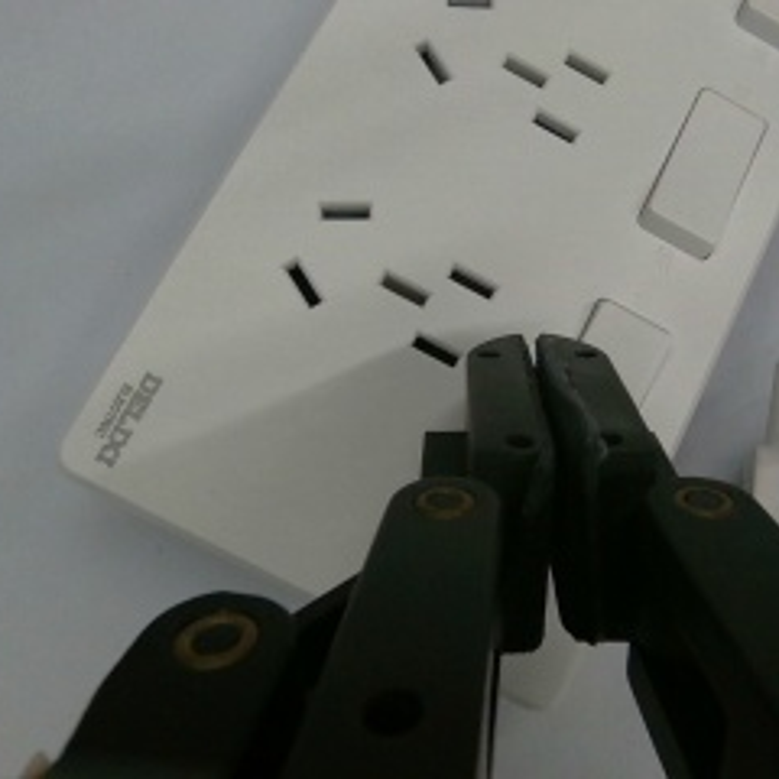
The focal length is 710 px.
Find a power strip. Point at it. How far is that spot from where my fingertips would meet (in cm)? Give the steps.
Where the fingertips would meet: pixel (543, 436), depth ≈ 11.4 cm
Power strip: pixel (514, 170), depth ≈ 11.8 cm
Forward = object depth - fingertip depth = 11.8 - 11.4 = 0.4 cm
Right of the fingertips ≈ -0.4 cm
Down from the fingertips ≈ -4.4 cm
Total distance = √(forward² + right² + down²) = √(0.4² + (-0.4)² + (-4.4)²) = 4.4 cm
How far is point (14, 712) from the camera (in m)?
0.119
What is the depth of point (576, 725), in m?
0.131
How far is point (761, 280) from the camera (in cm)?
14.5
